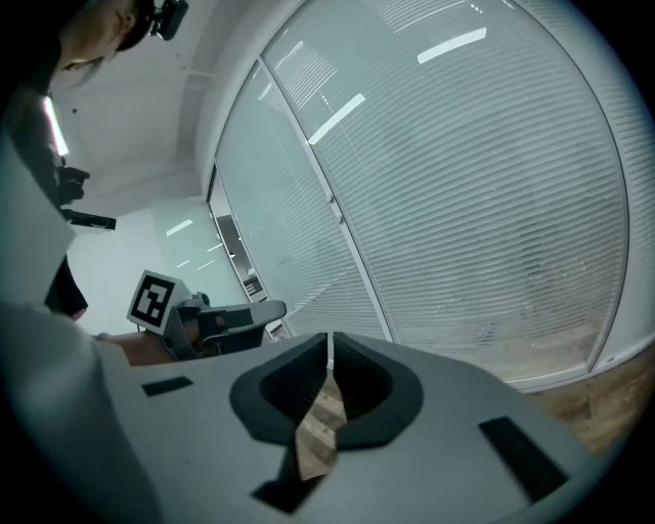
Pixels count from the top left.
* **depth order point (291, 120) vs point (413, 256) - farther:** Point (291, 120).
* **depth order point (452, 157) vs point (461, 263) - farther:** Point (461, 263).
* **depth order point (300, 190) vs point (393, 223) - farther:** Point (300, 190).
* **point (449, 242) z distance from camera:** 439 millimetres.
